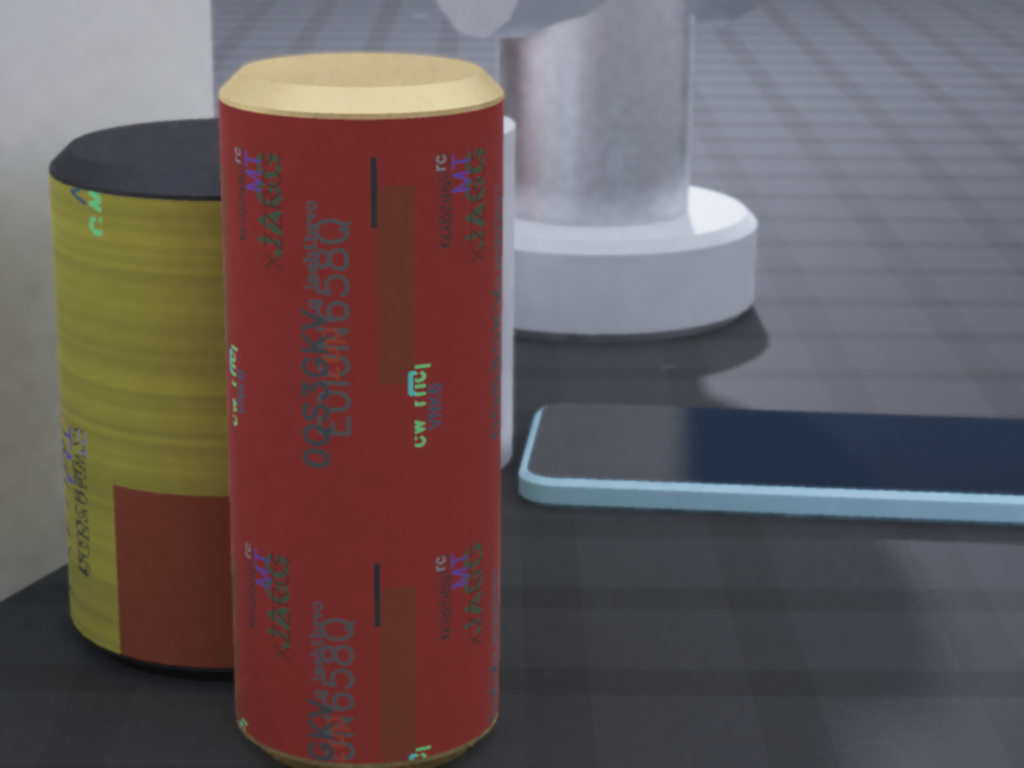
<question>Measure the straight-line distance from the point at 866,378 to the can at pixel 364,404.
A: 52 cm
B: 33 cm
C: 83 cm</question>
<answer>B</answer>
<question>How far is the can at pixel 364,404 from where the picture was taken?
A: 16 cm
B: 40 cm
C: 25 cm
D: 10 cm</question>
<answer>B</answer>
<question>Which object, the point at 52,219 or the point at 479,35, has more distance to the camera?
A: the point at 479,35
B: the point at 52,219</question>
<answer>A</answer>
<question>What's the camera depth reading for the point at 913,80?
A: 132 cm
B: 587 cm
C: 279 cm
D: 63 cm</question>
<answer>A</answer>
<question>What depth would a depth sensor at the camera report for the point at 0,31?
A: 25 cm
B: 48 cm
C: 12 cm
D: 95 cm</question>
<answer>B</answer>
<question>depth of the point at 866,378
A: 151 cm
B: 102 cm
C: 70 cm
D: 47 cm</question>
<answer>C</answer>
